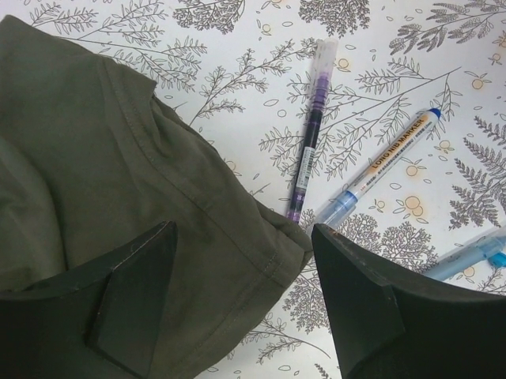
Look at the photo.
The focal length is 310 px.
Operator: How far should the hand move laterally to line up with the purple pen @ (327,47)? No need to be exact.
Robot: Right 61 millimeters
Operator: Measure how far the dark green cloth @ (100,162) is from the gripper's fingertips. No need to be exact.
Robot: Approx. 108 millimeters
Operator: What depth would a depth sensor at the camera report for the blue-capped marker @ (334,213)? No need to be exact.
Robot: Approx. 219 millimeters
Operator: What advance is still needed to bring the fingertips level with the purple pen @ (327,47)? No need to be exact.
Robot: Approx. 148 millimeters
